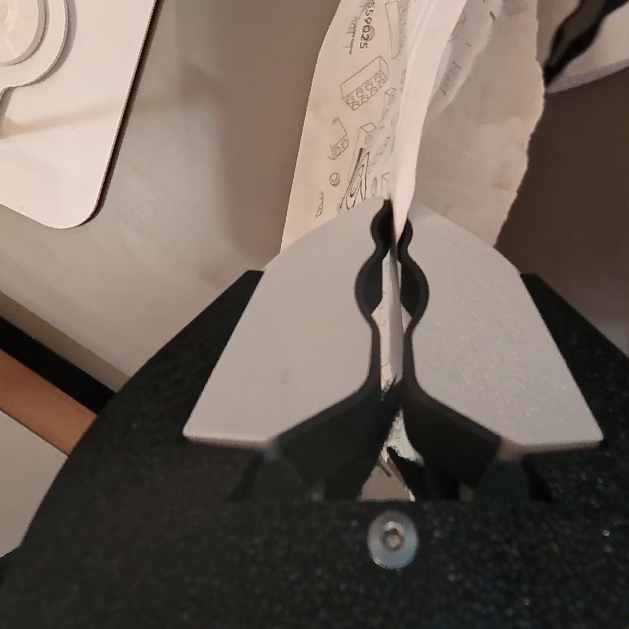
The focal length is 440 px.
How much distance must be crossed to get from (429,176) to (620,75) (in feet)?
0.477

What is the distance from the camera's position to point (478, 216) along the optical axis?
5.54 inches

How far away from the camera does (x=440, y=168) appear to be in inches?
5.27

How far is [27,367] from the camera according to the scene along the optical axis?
35.8 centimetres

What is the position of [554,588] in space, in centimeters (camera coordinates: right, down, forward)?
(2.6, 2.8, 4.8)

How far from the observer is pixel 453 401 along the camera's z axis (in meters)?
0.070

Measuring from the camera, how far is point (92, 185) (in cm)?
28.7

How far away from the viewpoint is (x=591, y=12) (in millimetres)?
172

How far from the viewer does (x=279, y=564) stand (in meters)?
0.055

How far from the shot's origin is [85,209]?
0.295m

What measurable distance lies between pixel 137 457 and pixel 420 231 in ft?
0.237

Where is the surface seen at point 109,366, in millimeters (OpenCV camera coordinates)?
(-133, 28, 339)

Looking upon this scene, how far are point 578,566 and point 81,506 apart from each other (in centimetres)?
6.0

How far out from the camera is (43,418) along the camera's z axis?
1.029ft

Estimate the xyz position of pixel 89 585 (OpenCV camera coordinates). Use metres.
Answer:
(-0.023, 0.028, 0.060)

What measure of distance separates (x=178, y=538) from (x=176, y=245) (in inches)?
9.91
